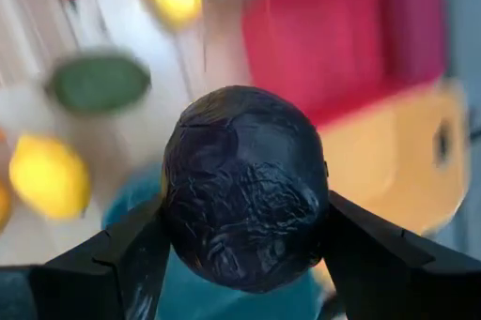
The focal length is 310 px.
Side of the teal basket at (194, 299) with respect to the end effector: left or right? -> left
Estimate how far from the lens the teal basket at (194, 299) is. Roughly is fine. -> 0.33 m
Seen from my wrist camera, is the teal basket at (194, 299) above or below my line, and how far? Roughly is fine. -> 0.21 m down
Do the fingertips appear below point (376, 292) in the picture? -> no
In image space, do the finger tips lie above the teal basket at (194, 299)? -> yes
